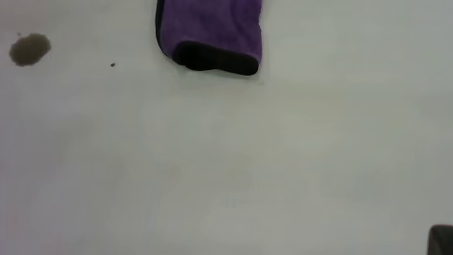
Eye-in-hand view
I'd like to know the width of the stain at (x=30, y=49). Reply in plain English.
Side to side, the width of the stain at (x=30, y=49) is about 41 millimeters.
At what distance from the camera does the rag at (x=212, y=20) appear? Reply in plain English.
From where the picture was taken, the rag at (x=212, y=20) is about 587 millimeters away.
